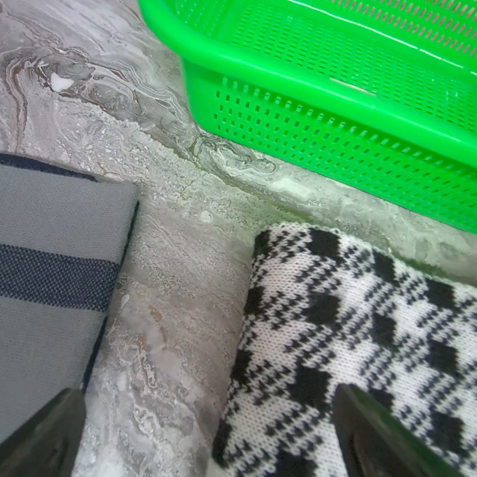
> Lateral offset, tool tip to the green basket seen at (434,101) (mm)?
right by 234 mm
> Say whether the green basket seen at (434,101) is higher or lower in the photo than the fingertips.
higher
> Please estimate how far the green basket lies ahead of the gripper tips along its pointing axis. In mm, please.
247 mm
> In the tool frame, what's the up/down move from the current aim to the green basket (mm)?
up by 86 mm
